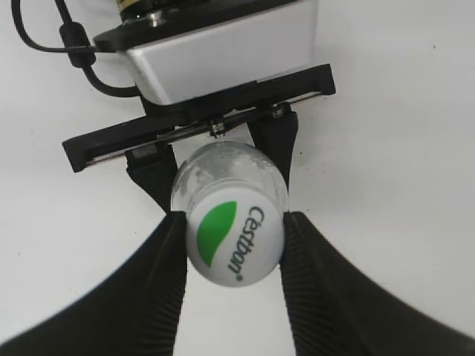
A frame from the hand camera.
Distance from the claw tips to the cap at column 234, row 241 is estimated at 0.3 inches.
